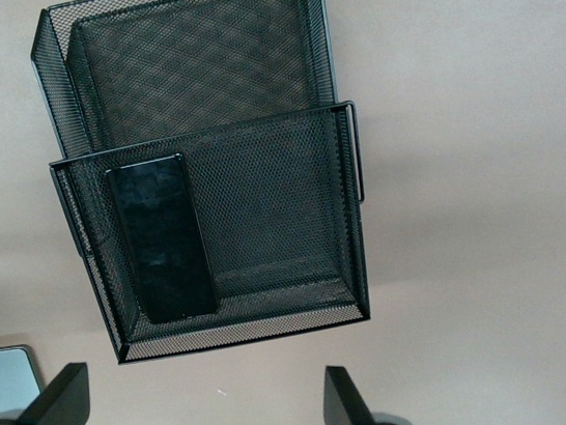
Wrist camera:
Prompt: Specify the displacement of the fingertips to the phone located at (152, 196), resolved along the gripper's left-right, up-down and forward-back axes. Answer in a sentence.
Response: Seen from the gripper's frame, the fingertips reach the phone located at (152, 196) by moving 6.1 cm to the left, 6.7 cm up and 19.6 cm forward.

